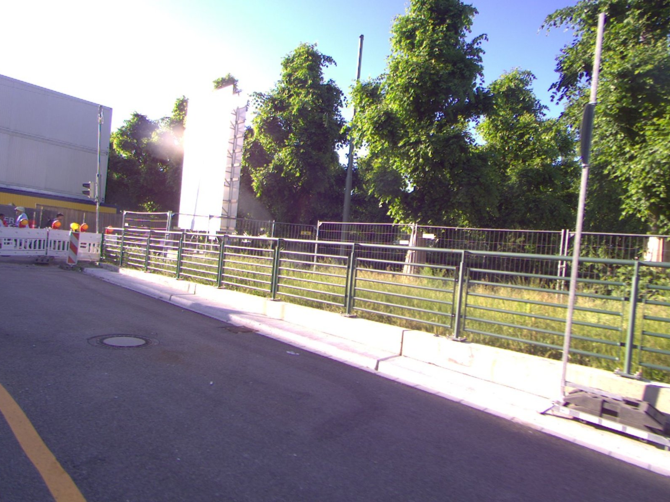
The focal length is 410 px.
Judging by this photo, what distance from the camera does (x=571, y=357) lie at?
4.83 meters

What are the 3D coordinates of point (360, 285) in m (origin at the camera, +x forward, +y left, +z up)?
(8.00, -0.50, -0.64)

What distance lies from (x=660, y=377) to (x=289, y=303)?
20.4 ft

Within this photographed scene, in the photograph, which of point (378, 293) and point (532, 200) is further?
point (532, 200)

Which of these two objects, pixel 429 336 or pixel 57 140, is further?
pixel 57 140

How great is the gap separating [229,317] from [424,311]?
3.93m

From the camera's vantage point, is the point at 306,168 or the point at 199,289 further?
the point at 306,168

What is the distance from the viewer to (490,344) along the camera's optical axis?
5.98 meters

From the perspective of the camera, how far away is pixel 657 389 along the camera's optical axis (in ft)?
13.4

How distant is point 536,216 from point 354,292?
43.3 feet

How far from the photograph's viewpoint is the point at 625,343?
4984 mm

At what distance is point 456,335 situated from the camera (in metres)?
5.71

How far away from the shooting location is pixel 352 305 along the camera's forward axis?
7511 millimetres

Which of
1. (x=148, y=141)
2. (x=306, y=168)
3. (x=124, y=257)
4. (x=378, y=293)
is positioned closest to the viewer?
(x=378, y=293)

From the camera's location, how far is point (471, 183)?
41.7 ft

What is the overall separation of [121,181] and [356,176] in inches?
912

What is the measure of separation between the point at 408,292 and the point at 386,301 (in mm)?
441

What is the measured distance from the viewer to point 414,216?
1471 cm

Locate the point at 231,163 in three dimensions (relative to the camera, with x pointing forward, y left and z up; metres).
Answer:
(15.13, 3.73, 3.05)

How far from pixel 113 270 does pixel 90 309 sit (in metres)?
6.77

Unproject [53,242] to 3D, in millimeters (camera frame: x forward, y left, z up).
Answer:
(15310, 10222, 283)

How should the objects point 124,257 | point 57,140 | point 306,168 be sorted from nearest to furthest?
1. point 124,257
2. point 306,168
3. point 57,140

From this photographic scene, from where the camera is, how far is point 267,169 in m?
18.7
